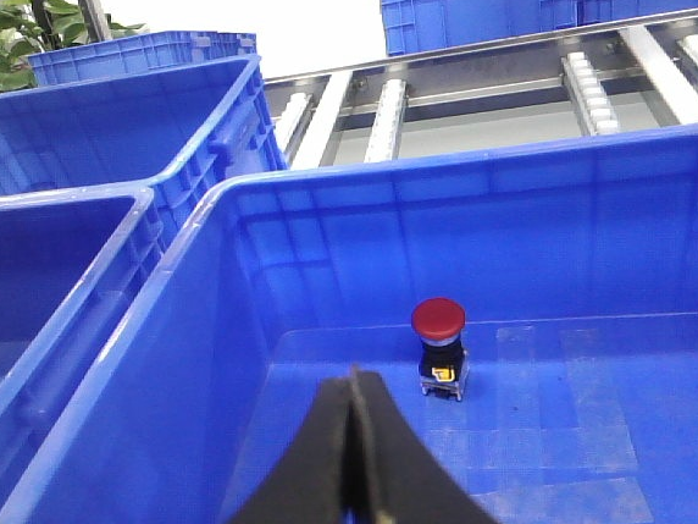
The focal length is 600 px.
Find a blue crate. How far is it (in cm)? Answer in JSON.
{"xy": [143, 53], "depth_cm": 151.2}
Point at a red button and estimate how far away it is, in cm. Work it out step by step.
Position in the image: (438, 318)
Endpoints: (411, 318), (464, 318)
Apparent span = 464 - 411 = 53 px
True span: about 3.7 cm
Distance from the camera = focal length * true span / apparent span = 600 * 3.7 / 53 = 41.9 cm
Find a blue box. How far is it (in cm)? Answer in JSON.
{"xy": [582, 252], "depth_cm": 45.8}
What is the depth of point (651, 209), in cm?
42.9
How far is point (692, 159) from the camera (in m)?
0.404
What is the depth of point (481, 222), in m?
0.456
